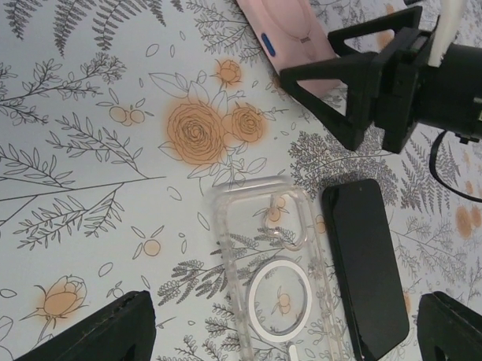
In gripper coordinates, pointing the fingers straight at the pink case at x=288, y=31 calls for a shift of 0.1 cm right and 6.9 cm up.
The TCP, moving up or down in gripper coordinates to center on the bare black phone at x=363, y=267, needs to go 10.8 cm down.
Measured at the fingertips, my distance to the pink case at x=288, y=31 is 23.8 cm.
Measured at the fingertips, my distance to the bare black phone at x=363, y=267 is 20.1 cm.
